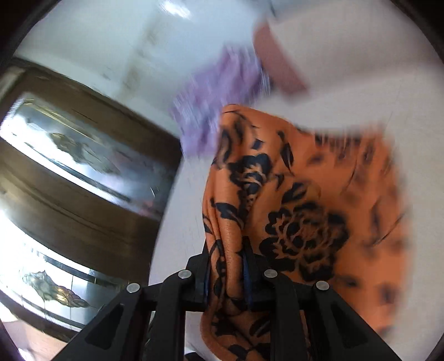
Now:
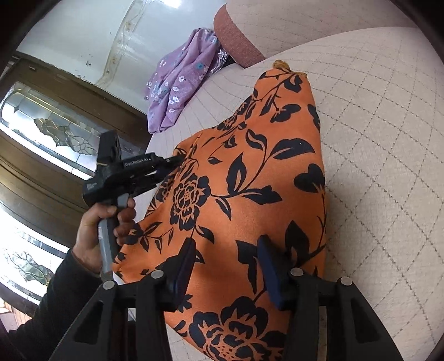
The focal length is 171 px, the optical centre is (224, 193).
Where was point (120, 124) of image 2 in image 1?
[143, 142]
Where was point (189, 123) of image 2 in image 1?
hidden
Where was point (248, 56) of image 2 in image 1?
[295, 85]
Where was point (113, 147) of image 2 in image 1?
moved
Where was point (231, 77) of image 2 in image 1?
[281, 107]
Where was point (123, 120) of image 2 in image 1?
[146, 138]
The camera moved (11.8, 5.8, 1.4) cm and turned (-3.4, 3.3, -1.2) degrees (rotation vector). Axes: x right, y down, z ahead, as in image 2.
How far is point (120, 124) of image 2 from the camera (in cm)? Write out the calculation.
In image 1: (143, 142)
Lens distortion: too large to triangulate
Estimated depth ~ 90.6 cm
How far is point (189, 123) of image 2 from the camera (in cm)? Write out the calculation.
In image 1: hidden, so can't triangulate
Estimated depth ~ 40.9 cm
